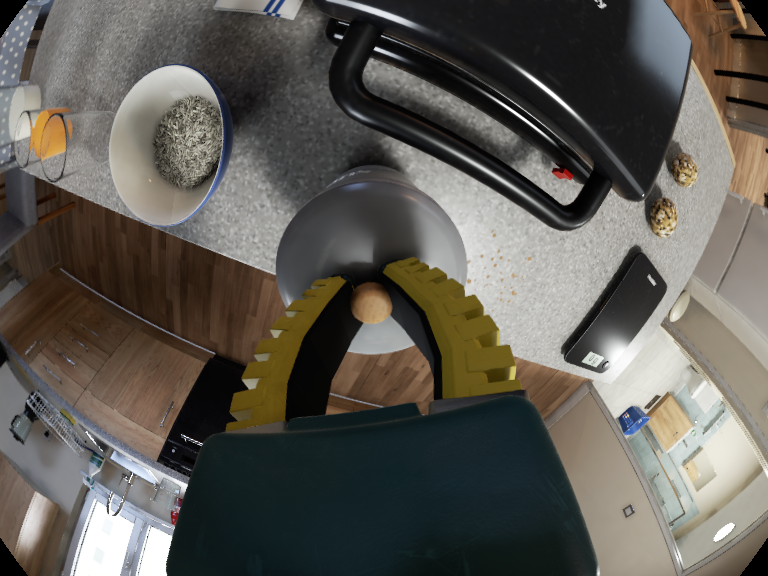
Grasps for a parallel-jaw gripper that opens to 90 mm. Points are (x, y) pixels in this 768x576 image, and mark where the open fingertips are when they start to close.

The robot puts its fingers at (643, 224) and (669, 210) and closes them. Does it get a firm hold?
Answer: Yes

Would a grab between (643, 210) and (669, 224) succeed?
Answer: Yes

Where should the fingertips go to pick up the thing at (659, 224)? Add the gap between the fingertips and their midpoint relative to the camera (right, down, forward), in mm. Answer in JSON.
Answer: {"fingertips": [[653, 239], [659, 191]], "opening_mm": 75, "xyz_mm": [398, -104, 250]}

